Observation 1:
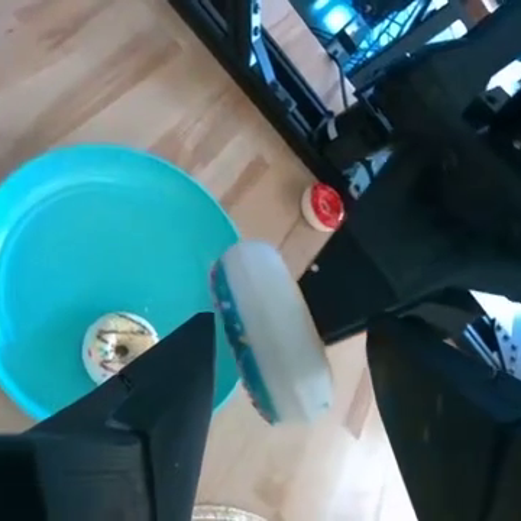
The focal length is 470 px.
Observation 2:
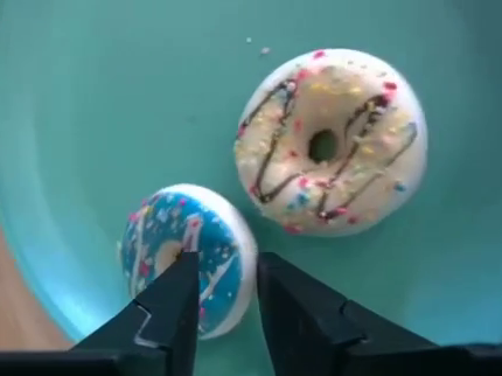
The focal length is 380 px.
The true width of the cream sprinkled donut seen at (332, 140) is 0.046 meters.
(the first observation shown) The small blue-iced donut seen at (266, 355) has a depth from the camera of 0.107 meters.
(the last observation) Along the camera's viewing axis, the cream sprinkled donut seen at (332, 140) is 0.095 meters out.
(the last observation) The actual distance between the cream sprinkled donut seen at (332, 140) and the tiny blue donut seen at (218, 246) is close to 0.042 meters.
